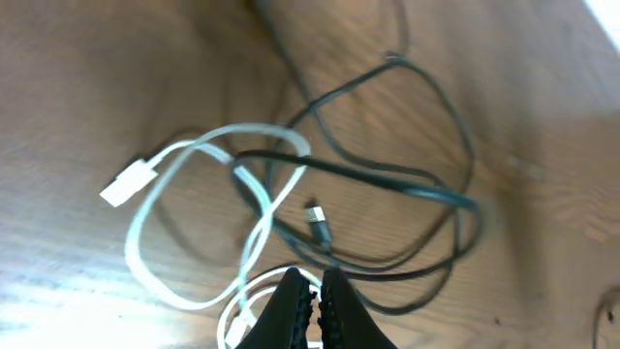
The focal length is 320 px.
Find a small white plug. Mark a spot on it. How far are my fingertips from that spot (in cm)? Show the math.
Where the fingertips would meet: pixel (309, 286), depth ≈ 9.5 cm
Small white plug: pixel (137, 175), depth ≈ 18.4 cm
Forward = object depth − fingertip depth = 18.4 − 9.5 = 8.9 cm
Right of the fingertips ≈ -10.2 cm
Down from the fingertips ≈ -3.3 cm
Distance = √(forward² + right² + down²) = √(8.9² + (-10.2)² + (-3.3)²) = 13.9 cm
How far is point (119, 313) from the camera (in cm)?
18.3
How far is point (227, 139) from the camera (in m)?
0.211
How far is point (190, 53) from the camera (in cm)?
19.7
